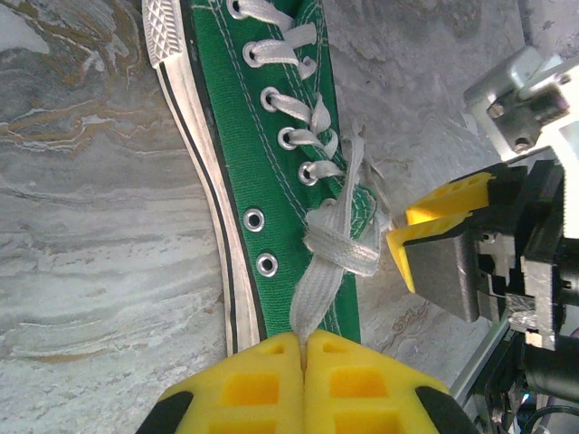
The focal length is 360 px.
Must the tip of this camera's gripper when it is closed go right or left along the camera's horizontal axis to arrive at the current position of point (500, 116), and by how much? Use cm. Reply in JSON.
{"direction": "right", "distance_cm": 7.7}

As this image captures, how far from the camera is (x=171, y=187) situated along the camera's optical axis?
15.2cm

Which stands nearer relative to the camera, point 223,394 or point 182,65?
point 223,394

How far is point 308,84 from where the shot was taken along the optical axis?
5.75 inches

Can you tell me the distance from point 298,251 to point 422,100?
219mm

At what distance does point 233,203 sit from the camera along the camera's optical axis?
0.139 meters

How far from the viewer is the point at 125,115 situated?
141mm

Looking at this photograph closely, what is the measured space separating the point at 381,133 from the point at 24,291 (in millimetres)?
221

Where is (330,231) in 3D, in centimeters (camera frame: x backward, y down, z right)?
(-10.4, 0.4, 1.1)

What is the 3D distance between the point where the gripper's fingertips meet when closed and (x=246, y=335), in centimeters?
6.2

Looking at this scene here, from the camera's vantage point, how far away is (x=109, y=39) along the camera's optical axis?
13.9cm

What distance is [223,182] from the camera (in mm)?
141

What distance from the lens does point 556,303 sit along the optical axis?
15.4 centimetres

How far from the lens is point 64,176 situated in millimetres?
127

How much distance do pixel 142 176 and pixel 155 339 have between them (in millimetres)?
67

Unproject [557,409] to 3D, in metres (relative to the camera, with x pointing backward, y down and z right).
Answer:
(-0.398, 0.217, 0.299)

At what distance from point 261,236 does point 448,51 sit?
0.299 m

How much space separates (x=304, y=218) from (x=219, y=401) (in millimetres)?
89

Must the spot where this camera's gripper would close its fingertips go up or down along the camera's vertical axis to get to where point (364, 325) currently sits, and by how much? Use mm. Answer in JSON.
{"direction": "down", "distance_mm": 35}

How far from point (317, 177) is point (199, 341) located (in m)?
0.089

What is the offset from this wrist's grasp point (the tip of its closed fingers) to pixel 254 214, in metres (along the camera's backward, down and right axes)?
(-0.041, -0.036, -0.016)

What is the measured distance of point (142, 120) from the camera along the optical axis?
14.6cm

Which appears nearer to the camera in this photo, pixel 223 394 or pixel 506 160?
pixel 223 394

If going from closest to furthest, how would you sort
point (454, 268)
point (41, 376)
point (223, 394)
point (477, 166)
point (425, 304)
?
1. point (223, 394)
2. point (41, 376)
3. point (454, 268)
4. point (425, 304)
5. point (477, 166)

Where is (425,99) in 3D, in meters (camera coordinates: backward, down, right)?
(-0.297, -0.100, 0.111)

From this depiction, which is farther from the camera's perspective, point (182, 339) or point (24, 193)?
point (182, 339)

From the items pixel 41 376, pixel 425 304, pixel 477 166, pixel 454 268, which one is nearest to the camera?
pixel 41 376
